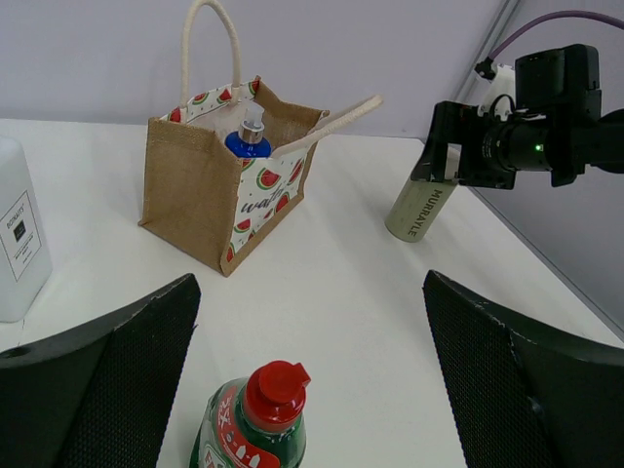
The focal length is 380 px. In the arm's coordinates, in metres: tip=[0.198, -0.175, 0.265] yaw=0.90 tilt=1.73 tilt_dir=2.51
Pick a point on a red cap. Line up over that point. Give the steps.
Red cap: at (274, 400)
Where the gripper would land: (278, 361)
Offset right in the picture ≈ -0.001 m
Offset up in the picture ≈ -0.020 m
Picture right, in the arm's axes = (cos(yaw), sin(yaw)) = (cos(0.90), sin(0.90)) = (0.622, 0.783)
Picture up, in the arm's axes = (-sin(yaw), cos(yaw)) = (-0.783, 0.622)
Move = offset right × picture right + offset up × picture up = -0.001 × (0.622, 0.783) + (-0.020) × (-0.783, 0.622) = (0.015, -0.013) m
New position = tip + move = (0.198, -0.175) + (0.015, -0.013) = (0.213, -0.188) m
Distance to move = √(0.015² + (-0.013)²) = 0.01985 m
Lined up before moving (within 0.02 m)? 0.01985 < 0.02, so yes
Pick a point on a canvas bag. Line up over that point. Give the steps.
Canvas bag: at (213, 202)
Where the gripper would land: (278, 361)
Offset right in the picture ≈ -0.068 m
Offset up in the picture ≈ 0.247 m
Picture right, in the arm's axes = (cos(yaw), sin(yaw)) = (cos(0.90), sin(0.90)) = (0.622, 0.783)
Picture up, in the arm's axes = (-sin(yaw), cos(yaw)) = (-0.783, 0.622)
Move = offset right × picture right + offset up × picture up = -0.068 × (0.622, 0.783) + 0.247 × (-0.783, 0.622) = (-0.236, 0.100) m
New position = tip + move = (0.198, -0.175) + (-0.236, 0.100) = (-0.038, -0.075) m
Distance to move = √((-0.236)² + 0.100²) = 0.256 m
Lined up before moving (within 0.02 m)? 0.256 ≥ 0.02, so no
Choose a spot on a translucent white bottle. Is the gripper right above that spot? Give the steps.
Translucent white bottle: at (24, 255)
Where the gripper would land: (278, 361)
Offset right in the picture ≈ -0.215 m
Offset up in the picture ≈ 0.145 m
Picture right, in the arm's axes = (cos(yaw), sin(yaw)) = (cos(0.90), sin(0.90)) = (0.622, 0.783)
Picture up, in the arm's axes = (-sin(yaw), cos(yaw)) = (-0.783, 0.622)
Move = offset right × picture right + offset up × picture up = -0.215 × (0.622, 0.783) + 0.145 × (-0.783, 0.622) = (-0.247, -0.078) m
New position = tip + move = (0.198, -0.175) + (-0.247, -0.078) = (-0.049, -0.253) m
Distance to move = √((-0.247)² + (-0.078)²) = 0.259 m
Lined up (within 0.02 m)? 0.259 ≥ 0.02, so no
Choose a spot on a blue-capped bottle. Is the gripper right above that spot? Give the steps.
Blue-capped bottle: at (248, 143)
Where the gripper would land: (278, 361)
Offset right in the picture ≈ -0.045 m
Offset up in the picture ≈ 0.303 m
Picture right, in the arm's axes = (cos(yaw), sin(yaw)) = (cos(0.90), sin(0.90)) = (0.622, 0.783)
Picture up, in the arm's axes = (-sin(yaw), cos(yaw)) = (-0.783, 0.622)
Move = offset right × picture right + offset up × picture up = -0.045 × (0.622, 0.783) + 0.303 × (-0.783, 0.622) = (-0.265, 0.153) m
New position = tip + move = (0.198, -0.175) + (-0.265, 0.153) = (-0.067, -0.022) m
Distance to move = √((-0.265)² + 0.153²) = 0.306 m
Lined up (within 0.02 m)? 0.306 ≥ 0.02, so no
